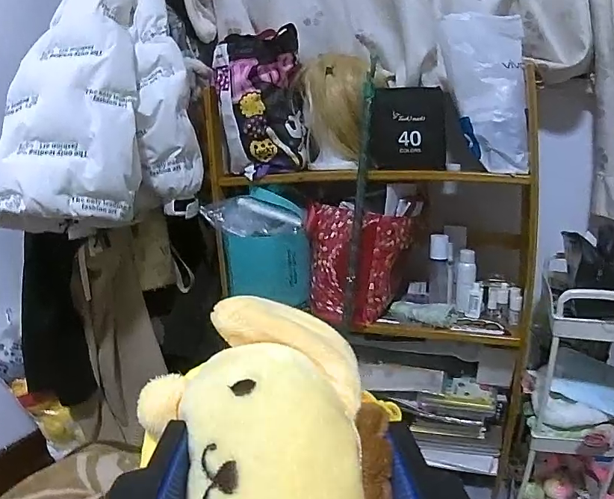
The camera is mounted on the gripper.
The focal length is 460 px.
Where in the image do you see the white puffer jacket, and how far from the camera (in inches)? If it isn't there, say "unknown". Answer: column 87, row 116, 29.7 in
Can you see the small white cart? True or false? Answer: true
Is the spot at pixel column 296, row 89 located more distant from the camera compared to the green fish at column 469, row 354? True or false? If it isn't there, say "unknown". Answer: unknown
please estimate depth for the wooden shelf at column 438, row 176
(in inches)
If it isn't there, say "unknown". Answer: ~33.9 in
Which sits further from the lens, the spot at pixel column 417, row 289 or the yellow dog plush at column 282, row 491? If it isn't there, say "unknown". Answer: the spot at pixel column 417, row 289
